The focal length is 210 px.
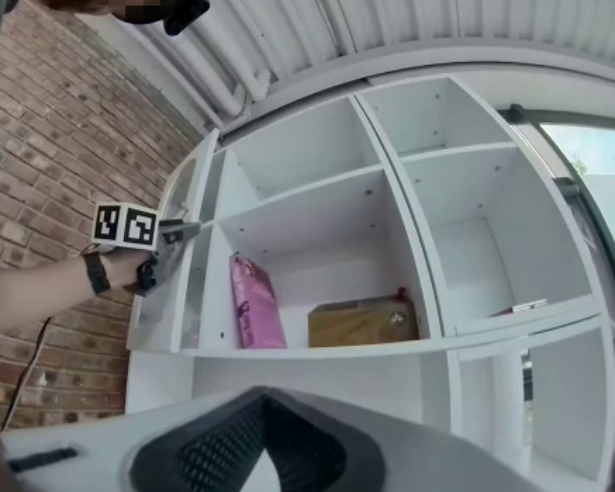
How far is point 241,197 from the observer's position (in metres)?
0.635

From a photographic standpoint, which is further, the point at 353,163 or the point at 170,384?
the point at 353,163

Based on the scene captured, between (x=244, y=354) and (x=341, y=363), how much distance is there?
28.0cm

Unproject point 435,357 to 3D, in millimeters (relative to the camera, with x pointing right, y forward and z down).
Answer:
(203, 279, 161)

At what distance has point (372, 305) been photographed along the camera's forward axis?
0.375 m

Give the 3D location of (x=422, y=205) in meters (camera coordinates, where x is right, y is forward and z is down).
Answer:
(0.272, 0.491, -0.100)

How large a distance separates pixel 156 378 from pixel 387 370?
0.634 meters

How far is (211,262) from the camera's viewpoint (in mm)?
440

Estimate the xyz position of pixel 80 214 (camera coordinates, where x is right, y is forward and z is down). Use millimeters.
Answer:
(-685, 447, -137)

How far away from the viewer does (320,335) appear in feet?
1.200

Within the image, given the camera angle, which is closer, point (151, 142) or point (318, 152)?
point (318, 152)

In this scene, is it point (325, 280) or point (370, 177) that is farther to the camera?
point (325, 280)

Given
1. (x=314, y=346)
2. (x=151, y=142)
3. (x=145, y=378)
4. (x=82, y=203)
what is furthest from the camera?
(x=151, y=142)

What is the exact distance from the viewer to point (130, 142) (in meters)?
0.675

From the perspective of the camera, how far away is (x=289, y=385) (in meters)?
0.484

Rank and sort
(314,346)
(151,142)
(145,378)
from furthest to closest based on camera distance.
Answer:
(151,142) > (145,378) > (314,346)

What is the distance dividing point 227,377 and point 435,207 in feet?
2.457

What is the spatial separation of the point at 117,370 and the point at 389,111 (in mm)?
1126

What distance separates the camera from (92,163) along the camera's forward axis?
505 mm

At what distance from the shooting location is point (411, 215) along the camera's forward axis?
337 mm

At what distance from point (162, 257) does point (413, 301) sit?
0.429 metres

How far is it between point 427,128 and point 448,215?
0.307 m

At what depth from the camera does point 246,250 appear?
1.890ft
